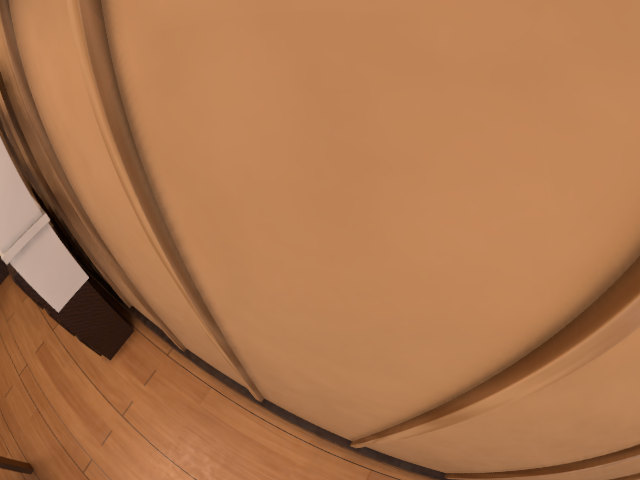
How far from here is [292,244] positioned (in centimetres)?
28.6

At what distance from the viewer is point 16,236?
1.657 ft

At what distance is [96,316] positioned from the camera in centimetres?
129.9

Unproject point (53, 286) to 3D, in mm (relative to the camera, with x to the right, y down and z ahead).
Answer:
(-877, 153, 667)

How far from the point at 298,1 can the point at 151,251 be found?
56.8 centimetres

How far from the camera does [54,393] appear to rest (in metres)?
1.206

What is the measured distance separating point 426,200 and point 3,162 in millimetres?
931

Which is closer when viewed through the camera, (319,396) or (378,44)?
(378,44)

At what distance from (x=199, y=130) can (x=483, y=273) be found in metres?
0.268

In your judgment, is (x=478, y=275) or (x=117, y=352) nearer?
(x=478, y=275)

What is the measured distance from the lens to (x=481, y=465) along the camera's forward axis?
2.224ft

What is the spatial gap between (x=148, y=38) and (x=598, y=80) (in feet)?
1.058

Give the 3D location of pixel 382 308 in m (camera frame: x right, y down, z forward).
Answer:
(0.064, 0.070, 0.290)

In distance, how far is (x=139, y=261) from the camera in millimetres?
672

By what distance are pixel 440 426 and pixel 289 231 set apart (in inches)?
17.27

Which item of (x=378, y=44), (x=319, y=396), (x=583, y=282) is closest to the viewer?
(x=378, y=44)

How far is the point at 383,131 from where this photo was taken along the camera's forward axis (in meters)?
0.165

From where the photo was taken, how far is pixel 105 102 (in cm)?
23.8

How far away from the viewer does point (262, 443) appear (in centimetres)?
126.7

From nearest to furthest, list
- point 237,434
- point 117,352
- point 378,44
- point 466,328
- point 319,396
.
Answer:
point 378,44, point 466,328, point 319,396, point 237,434, point 117,352

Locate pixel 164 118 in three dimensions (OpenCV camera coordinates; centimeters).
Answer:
(-15.6, -12.2, 24.6)

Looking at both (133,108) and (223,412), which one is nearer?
(133,108)

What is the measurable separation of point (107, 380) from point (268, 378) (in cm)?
138.7
